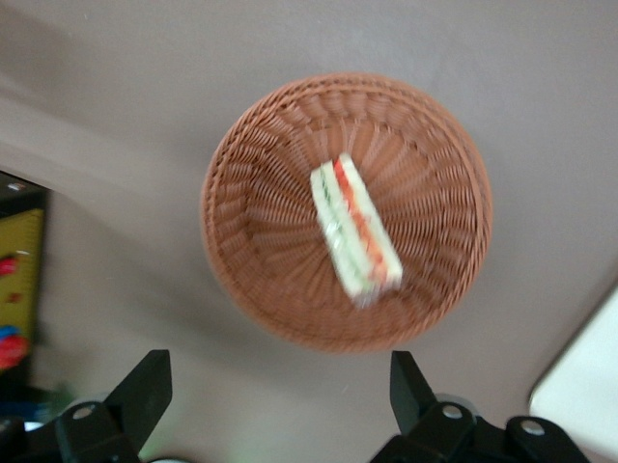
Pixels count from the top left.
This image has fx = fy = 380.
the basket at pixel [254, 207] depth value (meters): 0.43
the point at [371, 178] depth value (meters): 0.40
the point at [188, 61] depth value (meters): 0.40
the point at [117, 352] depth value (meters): 0.54
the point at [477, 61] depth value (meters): 0.37
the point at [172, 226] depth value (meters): 0.46
